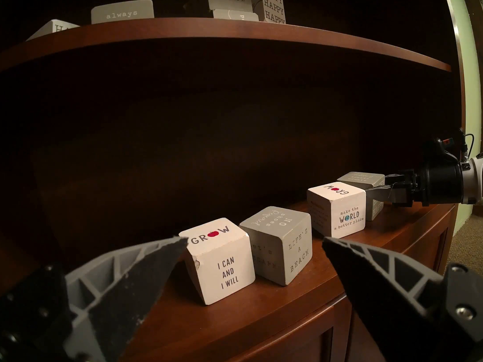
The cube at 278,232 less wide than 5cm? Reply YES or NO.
NO
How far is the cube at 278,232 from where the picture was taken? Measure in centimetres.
26.8cm
